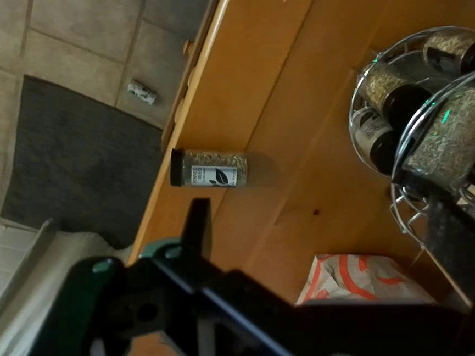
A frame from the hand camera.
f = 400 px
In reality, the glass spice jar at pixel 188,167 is 0.041 meters wide.
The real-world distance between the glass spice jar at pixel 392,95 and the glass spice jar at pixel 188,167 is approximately 0.228 meters.
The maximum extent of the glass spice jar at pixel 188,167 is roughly 0.088 meters.
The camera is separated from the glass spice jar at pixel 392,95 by 0.374 meters.
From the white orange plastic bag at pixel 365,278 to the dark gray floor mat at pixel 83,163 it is 1.240 meters.
